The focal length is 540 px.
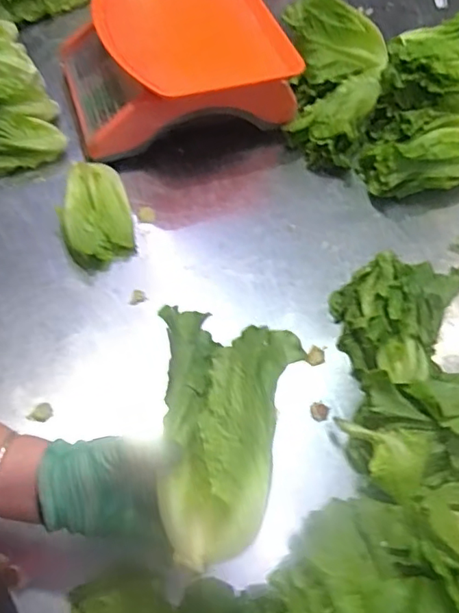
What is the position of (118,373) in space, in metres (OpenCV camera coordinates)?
(-0.126, 0.075, 0.598)

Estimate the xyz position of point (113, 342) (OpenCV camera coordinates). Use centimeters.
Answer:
(-13.4, 4.1, 61.1)

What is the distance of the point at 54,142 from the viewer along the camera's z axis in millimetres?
726

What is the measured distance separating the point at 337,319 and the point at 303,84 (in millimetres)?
387

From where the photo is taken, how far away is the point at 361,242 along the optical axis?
2.324 ft

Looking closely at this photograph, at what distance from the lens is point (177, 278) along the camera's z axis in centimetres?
65.3

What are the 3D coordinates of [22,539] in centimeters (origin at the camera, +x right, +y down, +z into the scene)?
(-21.8, 24.4, 55.2)

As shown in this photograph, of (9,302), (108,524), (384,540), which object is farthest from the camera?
(9,302)

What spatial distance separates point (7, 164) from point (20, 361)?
0.288 m

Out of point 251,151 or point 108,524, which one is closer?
point 108,524

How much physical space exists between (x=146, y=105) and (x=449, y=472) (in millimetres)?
528

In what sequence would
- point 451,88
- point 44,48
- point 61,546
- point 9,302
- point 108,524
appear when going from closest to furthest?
point 108,524
point 61,546
point 9,302
point 451,88
point 44,48

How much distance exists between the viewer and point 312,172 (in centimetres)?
77.7

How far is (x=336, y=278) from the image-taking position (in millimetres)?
678

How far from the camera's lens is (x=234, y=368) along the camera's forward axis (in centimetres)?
40.4

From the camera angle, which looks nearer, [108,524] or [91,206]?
[108,524]

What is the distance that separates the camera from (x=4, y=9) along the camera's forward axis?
0.865 metres

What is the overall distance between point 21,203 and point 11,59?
0.195m

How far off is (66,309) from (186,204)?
22.5 centimetres

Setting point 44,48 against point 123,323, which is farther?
point 44,48

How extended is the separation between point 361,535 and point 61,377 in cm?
33.5

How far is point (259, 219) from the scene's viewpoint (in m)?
0.718

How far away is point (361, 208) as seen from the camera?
0.741 m
